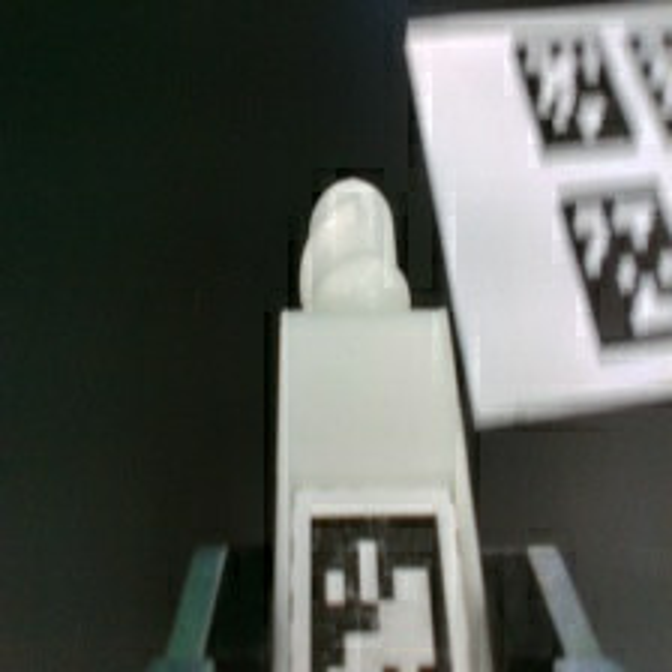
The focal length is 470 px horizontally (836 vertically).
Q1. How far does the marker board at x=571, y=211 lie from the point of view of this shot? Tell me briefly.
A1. Depth: 20.6 centimetres.

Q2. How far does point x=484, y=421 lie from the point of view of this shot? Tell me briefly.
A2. Depth: 17.3 centimetres.

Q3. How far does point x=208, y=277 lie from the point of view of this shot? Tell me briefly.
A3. Depth: 19.2 centimetres.

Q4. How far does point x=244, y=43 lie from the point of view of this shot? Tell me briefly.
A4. Depth: 24.0 centimetres.

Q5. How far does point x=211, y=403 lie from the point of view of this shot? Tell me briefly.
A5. Depth: 17.4 centimetres.

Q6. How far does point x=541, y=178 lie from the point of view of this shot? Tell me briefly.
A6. Depth: 21.2 centimetres.

